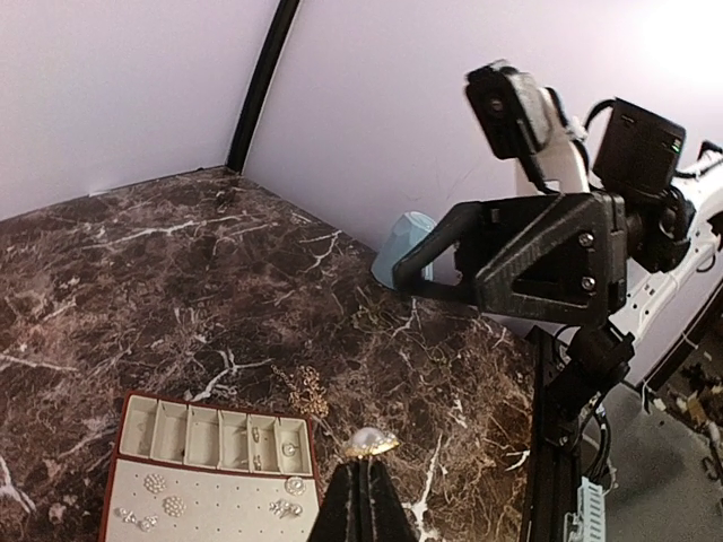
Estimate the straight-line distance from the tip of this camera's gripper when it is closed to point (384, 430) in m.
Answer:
0.290

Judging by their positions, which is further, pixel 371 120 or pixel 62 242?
pixel 371 120

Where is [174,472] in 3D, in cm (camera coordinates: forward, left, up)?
(22.6, 12.3, -13.9)

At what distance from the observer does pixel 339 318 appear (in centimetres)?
48.7

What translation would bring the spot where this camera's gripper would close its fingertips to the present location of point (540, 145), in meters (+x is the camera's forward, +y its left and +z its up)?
(0.092, -0.099, 0.123)

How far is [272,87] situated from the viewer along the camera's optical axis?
2.484 feet

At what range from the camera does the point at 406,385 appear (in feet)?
1.407

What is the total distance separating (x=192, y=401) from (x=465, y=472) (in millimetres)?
271

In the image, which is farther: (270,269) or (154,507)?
(270,269)

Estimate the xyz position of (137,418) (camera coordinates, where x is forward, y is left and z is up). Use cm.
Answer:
(25.1, 16.4, -11.1)

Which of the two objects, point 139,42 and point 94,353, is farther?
point 139,42

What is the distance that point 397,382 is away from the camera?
0.428 metres

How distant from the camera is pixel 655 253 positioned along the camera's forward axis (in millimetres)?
227

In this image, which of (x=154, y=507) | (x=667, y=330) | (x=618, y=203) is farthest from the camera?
(x=667, y=330)

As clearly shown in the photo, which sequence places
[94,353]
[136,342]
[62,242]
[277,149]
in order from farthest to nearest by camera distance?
1. [277,149]
2. [62,242]
3. [136,342]
4. [94,353]

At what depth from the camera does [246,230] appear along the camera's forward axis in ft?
1.915

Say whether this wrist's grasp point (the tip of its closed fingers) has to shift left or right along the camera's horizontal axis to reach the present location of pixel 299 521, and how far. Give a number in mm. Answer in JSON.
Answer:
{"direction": "left", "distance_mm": 39}

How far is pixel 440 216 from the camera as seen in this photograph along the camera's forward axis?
2.281 feet

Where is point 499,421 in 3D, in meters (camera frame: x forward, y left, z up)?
(0.428, -0.181, -0.183)

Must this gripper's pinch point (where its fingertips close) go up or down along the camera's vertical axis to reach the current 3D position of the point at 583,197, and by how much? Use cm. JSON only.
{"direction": "up", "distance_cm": 9.0}

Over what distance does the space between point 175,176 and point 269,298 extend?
349mm

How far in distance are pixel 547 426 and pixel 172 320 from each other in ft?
1.540

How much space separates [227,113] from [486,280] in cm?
74.5

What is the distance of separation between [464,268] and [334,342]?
0.824 feet

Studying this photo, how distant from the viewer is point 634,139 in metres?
0.191

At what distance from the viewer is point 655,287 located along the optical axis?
0.382 m

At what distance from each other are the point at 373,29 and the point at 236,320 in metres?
0.575
